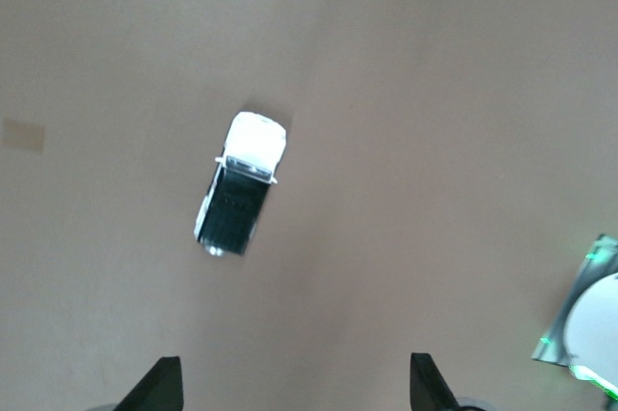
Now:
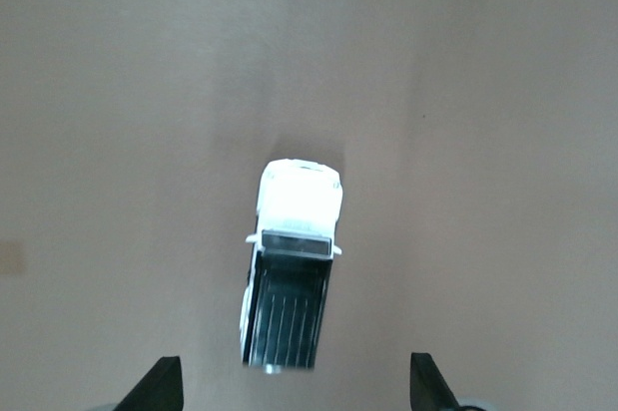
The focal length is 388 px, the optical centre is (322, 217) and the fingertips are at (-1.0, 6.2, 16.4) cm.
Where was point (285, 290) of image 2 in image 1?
[235, 197]
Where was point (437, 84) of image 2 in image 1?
[366, 86]
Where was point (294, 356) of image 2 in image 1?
[232, 244]
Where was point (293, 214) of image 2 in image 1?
[248, 152]
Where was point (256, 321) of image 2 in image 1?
[211, 214]
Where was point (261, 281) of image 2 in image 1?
[219, 188]
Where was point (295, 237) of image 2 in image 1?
[248, 165]
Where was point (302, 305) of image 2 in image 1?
[244, 210]
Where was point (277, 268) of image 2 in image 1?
[232, 181]
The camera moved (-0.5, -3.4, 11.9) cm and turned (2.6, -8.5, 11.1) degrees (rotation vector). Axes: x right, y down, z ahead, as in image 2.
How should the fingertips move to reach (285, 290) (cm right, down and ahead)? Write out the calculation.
In image 1: (235, 197)
Lens distortion: small
With the camera's turn undone = (235, 197) rotated by (-2.6, 8.5, -11.1) degrees = (293, 226)
Shift in y = 226 - 290 = -64 px
Pixels from centre = 226 - 217 = 9 px
Depth = (focal length * move down - pixels from centre * move ahead) / shift = (388 * (-3.4) - 9 * 11.9) / (-64) = (-1319.2 - 107.1) / (-64) = -1426.3 / (-64) = 22.3 cm
Right of the camera = (x - centre x) * depth / focal length = (285 - 322) * 22.3 / 388 = -2.1 cm
Down from the camera = (y - centre y) * depth / focal length = (290 - 217) * 22.3 / 388 = 4.2 cm
Offset = (right, down, depth) - fingertips = (-2.1, 4.2, 22.3) - (-1.0, 6.2, 16.4) = (-1.1, -2.0, 5.9) cm
If I closed now, would that point be between the fingertips? no
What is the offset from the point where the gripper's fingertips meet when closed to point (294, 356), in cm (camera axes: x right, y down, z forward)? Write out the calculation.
In image 1: (232, 244)
Lens distortion: small
With the camera's turn undone = (232, 244) rotated by (-2.6, 8.5, -11.1) degrees = (299, 272)
Shift in y = 272 - 356 = -84 px
Pixels from centre = 272 - 217 = 55 px
Depth = (focal length * move down - pixels from centre * move ahead) / shift = (388 * (-3.4) - 55 * 11.9) / (-84) = (-1319.2 - 654.5) / (-84) = -1973.7 / (-84) = 23.5 cm
Right of the camera = (x - centre x) * depth / focal length = (294 - 322) * 23.5 / 388 = -1.7 cm
Down from the camera = (y - centre y) * depth / focal length = (356 - 217) * 23.5 / 388 = 8.4 cm
Offset = (right, down, depth) - fingertips = (-1.7, 8.4, 23.5) - (-1.0, 6.2, 16.4) = (-0.7, 2.2, 7.1) cm
If I closed now, would that point be between the fingertips? no
